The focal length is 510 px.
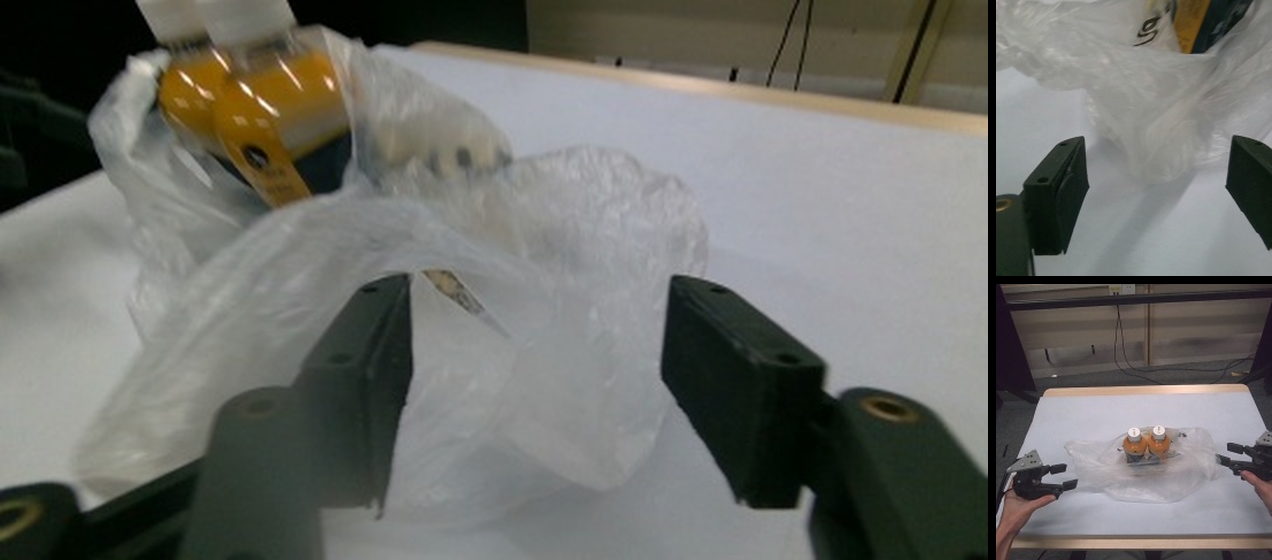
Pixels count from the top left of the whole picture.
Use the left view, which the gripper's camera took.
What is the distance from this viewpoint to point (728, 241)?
27.2cm

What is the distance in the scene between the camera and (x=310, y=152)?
0.192 meters

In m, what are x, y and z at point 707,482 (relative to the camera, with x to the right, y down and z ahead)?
(0.076, 0.072, 0.179)

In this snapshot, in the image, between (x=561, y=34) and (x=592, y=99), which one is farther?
(x=561, y=34)

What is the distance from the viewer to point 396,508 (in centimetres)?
18.9

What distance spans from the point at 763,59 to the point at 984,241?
4.421 feet

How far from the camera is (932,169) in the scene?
28.7 centimetres

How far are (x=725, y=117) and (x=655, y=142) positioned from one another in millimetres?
61

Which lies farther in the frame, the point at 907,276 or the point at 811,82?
the point at 811,82

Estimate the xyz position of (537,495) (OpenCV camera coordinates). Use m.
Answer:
(0.016, 0.079, 0.184)

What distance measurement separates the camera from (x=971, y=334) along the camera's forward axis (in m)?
0.207

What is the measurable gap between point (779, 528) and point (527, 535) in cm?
8.2

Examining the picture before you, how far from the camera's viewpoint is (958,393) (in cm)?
19.1

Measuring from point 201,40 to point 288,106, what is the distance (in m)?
0.070

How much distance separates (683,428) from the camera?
196 millimetres

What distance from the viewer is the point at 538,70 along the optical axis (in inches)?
19.63

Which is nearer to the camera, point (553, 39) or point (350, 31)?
point (350, 31)
